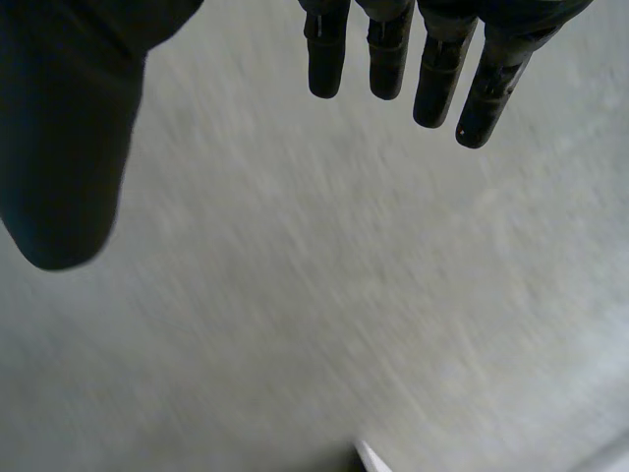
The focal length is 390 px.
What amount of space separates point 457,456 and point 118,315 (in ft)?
4.211

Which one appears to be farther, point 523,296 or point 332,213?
point 523,296

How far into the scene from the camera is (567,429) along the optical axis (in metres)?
1.561

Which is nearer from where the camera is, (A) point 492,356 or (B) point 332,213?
(B) point 332,213

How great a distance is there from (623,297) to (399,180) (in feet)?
3.132

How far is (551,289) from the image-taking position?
3.469ft

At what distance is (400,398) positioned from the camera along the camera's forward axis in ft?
3.576

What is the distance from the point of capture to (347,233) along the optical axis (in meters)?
0.774

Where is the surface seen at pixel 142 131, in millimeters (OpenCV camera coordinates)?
(-251, -152, 576)

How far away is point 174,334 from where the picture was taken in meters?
0.760

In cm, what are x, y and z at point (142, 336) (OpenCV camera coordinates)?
(-32.3, 20.0, 74.1)

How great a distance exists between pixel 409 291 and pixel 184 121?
1.991 feet

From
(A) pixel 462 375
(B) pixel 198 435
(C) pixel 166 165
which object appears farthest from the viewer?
(A) pixel 462 375

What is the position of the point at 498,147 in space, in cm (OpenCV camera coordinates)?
(38.5, -17.6, 78.9)

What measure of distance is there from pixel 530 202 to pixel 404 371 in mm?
531

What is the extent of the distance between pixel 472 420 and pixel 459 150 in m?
0.972

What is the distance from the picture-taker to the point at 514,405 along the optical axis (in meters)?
1.324

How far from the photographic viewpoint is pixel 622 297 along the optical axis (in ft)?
3.889

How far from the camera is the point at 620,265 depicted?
110.7 cm

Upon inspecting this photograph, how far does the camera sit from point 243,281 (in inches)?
29.60

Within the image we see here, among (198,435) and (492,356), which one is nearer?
(198,435)

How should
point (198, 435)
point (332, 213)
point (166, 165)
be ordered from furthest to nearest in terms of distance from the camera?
point (198, 435), point (332, 213), point (166, 165)

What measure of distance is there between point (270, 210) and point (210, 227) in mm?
109
